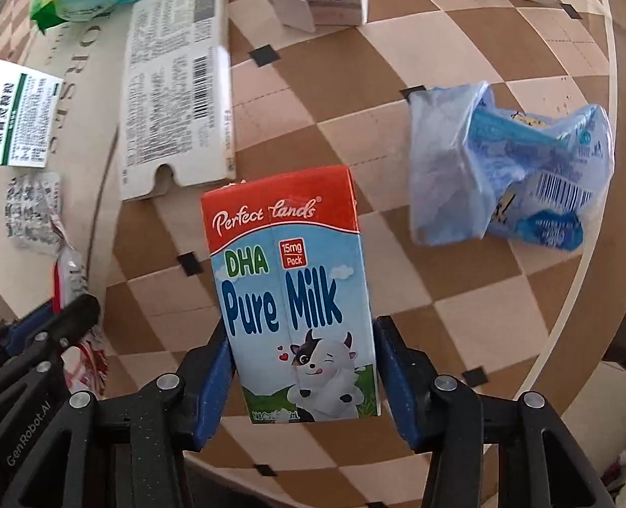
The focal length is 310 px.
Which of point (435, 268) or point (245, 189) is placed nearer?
point (245, 189)

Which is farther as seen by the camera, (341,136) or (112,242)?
(112,242)

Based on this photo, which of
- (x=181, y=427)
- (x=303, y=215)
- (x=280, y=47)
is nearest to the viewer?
(x=181, y=427)

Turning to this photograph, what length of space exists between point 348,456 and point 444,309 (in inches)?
3.66

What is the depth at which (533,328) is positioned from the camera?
0.12 metres

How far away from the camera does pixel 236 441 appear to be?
0.15 meters

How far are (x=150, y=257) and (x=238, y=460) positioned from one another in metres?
0.13

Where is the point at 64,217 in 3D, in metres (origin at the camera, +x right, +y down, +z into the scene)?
(-0.157, -0.022, 0.152)

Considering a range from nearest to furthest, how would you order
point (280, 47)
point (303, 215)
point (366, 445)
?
point (303, 215) → point (280, 47) → point (366, 445)

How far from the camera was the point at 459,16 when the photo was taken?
10.1 cm

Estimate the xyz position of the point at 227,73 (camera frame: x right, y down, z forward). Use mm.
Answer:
(-38, -81, 120)

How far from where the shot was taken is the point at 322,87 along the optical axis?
11.7 cm

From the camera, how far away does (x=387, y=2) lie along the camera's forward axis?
4.17 inches

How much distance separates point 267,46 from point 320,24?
0.03 metres

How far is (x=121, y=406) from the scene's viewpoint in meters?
0.07

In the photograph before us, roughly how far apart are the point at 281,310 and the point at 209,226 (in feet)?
0.11

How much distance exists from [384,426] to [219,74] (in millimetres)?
182

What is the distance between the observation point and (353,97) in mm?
116

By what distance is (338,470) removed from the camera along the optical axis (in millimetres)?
142

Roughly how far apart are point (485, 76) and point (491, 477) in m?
0.21

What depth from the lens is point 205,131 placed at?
0.404 ft

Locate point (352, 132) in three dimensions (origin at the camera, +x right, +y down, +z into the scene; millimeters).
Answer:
(16, -48, 118)

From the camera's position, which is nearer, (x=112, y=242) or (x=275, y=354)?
(x=275, y=354)
